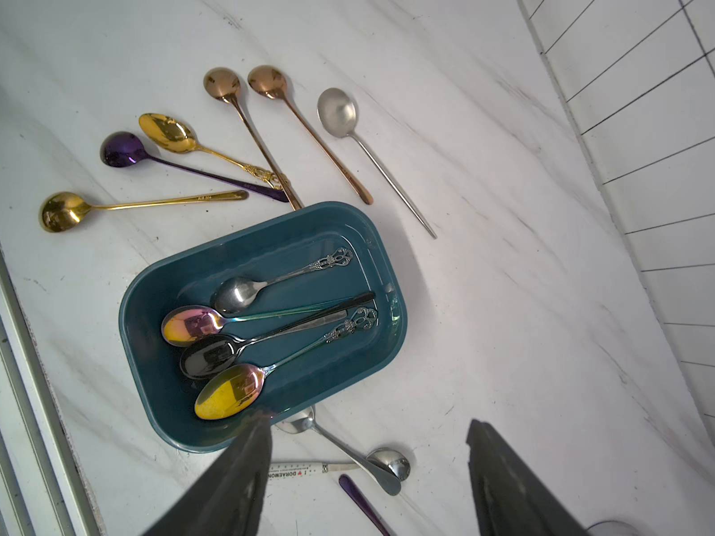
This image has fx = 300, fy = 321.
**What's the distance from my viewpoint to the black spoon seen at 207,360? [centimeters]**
around 31.0 centimeters

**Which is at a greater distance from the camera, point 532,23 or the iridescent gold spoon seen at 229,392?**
point 532,23

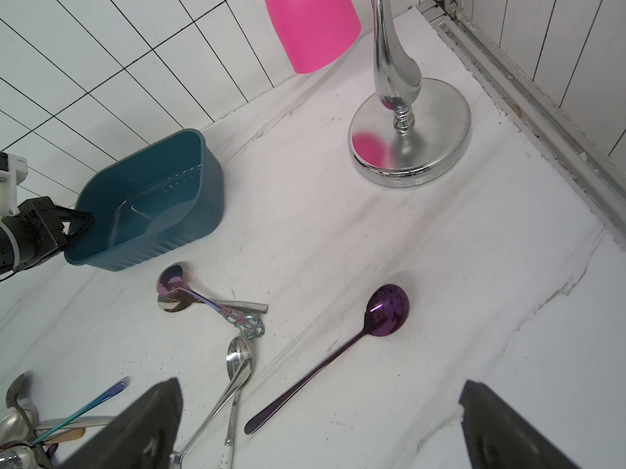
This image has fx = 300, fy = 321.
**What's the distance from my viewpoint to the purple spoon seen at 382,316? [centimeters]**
around 27.7 centimeters

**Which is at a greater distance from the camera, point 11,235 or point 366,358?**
point 11,235

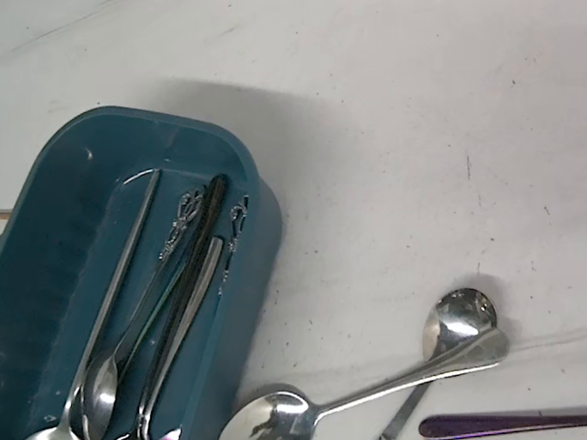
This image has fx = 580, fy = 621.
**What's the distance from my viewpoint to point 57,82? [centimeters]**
around 50.0 centimeters

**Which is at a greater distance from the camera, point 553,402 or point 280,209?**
point 280,209

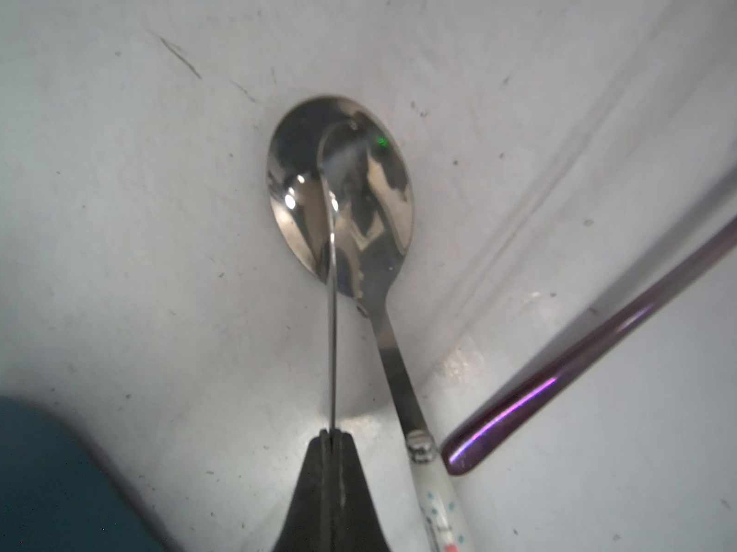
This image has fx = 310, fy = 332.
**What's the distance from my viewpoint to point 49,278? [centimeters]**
around 9.2 centimeters

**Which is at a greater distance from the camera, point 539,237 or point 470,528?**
point 470,528

